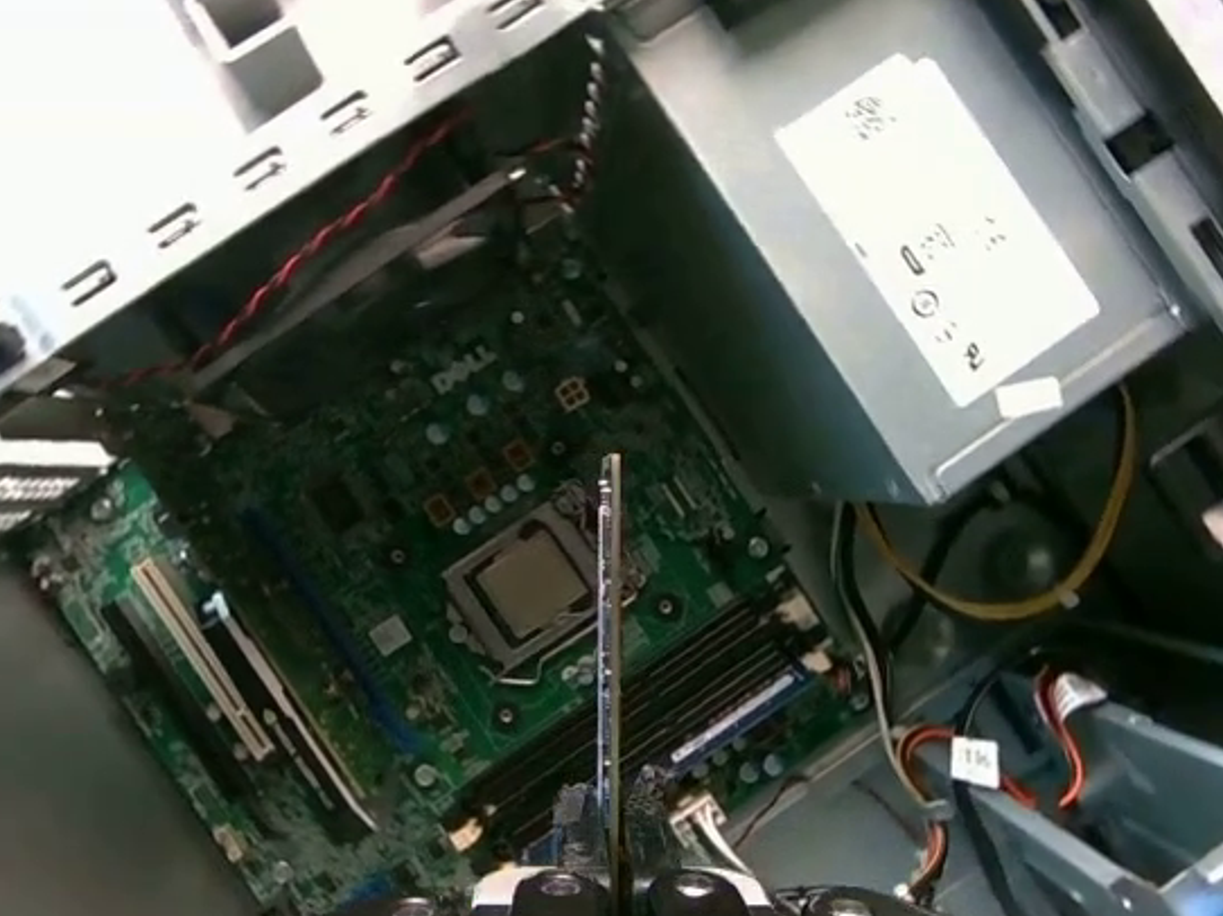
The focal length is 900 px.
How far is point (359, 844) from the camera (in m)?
0.346
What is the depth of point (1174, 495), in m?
0.217
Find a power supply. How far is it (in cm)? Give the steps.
Location: (896, 215)
Edge pixels: (726, 23), (1016, 448)
Apparent size = √((1016 - 726)² + (448 - 23)²) = 515 px
Actual size ≈ 12.3 cm
Depth = focal length · actual size / apparent size = 900 · 12.3 / 515 = 21.5 cm
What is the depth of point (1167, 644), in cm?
30.6
